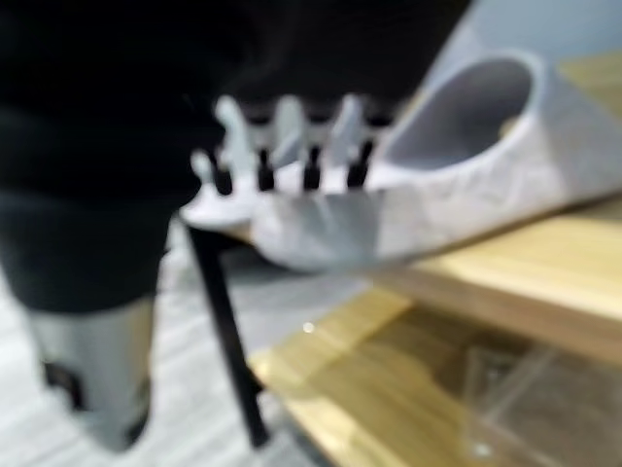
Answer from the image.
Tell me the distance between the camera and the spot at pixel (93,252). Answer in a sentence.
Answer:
The camera's distance to the spot at pixel (93,252) comes out to 0.063 metres.
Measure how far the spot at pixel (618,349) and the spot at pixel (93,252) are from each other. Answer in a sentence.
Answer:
The spot at pixel (93,252) lies at a distance from the spot at pixel (618,349) of about 0.133 metres.
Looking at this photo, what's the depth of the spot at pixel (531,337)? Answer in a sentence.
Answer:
The spot at pixel (531,337) appears at a camera distance of 0.101 metres.
